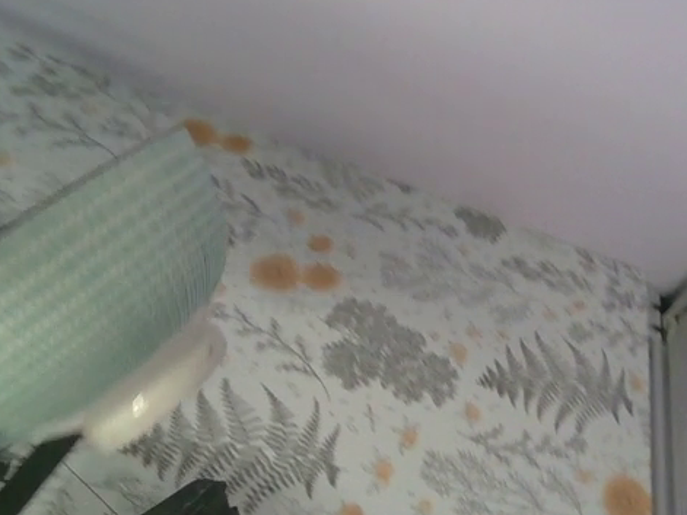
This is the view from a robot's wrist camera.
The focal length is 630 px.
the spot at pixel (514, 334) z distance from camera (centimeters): 57.9
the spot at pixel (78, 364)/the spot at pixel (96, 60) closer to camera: spot at pixel (78, 364)
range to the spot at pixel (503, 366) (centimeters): 55.6
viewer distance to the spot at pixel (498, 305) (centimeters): 59.7
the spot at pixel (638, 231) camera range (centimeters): 61.8
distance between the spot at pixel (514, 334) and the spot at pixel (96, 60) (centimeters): 49.0
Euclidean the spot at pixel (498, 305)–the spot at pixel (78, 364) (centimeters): 48.6
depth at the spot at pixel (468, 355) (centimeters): 55.8
